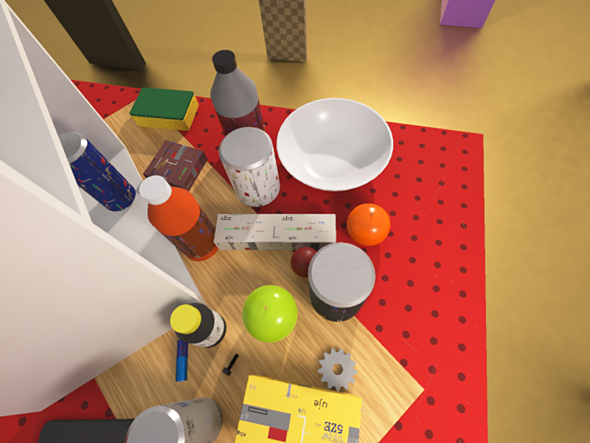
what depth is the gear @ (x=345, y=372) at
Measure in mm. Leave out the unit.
402
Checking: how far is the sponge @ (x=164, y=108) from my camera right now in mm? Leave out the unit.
581
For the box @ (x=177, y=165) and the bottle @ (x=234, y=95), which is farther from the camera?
box
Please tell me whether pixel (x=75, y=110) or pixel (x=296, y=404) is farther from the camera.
pixel (x=75, y=110)
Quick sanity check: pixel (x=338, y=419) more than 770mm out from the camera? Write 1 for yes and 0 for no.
0
